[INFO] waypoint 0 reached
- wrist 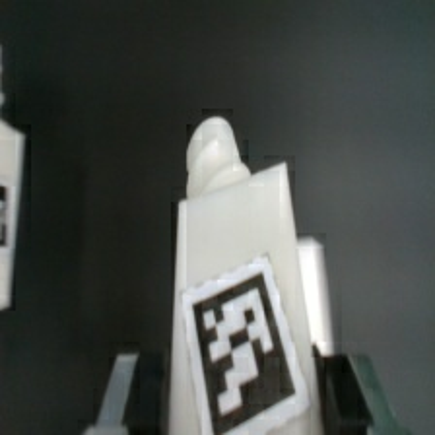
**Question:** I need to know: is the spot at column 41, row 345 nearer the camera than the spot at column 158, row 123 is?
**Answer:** Yes.

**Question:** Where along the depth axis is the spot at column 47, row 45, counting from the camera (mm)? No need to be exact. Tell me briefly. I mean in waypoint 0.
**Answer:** I'd say 210 mm.

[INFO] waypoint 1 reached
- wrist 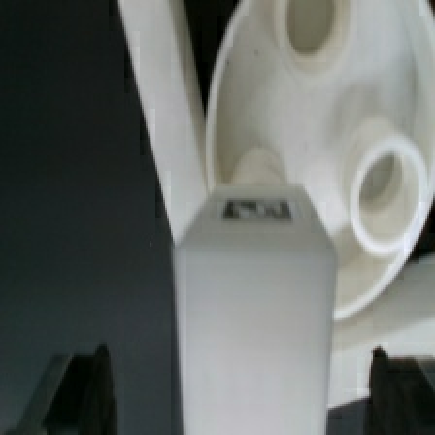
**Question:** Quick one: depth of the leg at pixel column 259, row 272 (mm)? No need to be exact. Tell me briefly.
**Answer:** About 68 mm from the camera.

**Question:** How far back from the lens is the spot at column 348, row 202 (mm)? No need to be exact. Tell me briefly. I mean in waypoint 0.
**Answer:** Maybe 211 mm.

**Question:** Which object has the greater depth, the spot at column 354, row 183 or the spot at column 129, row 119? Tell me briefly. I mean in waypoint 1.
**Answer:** The spot at column 129, row 119, by depth.

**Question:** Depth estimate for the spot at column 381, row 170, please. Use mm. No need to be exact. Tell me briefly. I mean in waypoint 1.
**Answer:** Roughly 160 mm from the viewpoint.

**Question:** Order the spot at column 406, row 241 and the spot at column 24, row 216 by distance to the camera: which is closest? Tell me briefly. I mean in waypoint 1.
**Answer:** Going with the spot at column 406, row 241.

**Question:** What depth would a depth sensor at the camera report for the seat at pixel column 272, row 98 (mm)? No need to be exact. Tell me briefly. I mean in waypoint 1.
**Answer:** About 152 mm from the camera.

